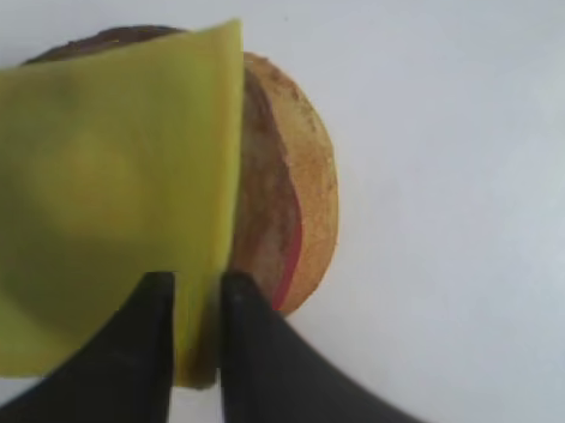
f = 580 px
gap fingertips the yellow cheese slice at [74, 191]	45 mm
